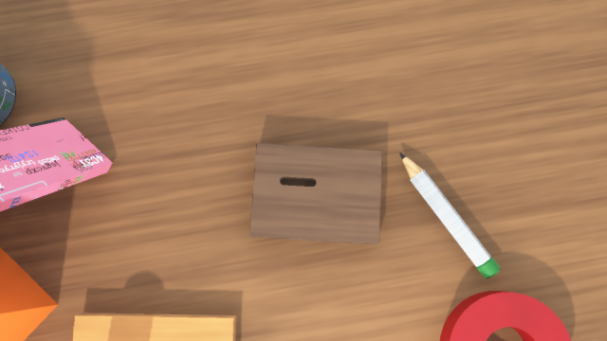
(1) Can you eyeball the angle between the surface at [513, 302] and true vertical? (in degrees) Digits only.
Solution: 90
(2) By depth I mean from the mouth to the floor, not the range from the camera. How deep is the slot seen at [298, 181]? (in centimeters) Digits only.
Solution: 0.8
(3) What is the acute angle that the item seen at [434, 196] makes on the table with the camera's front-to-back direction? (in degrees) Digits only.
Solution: 39
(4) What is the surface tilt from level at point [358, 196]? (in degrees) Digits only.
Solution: 0
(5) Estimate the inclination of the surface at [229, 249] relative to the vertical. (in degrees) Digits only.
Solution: 90
